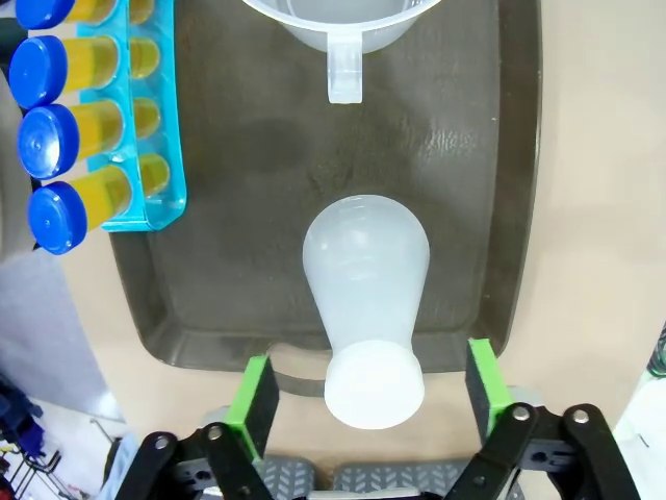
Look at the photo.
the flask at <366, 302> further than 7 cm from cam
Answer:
Yes
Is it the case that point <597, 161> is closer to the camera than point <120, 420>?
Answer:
Yes
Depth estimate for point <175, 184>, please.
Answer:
22.9 cm
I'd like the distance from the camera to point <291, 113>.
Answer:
22.7 cm
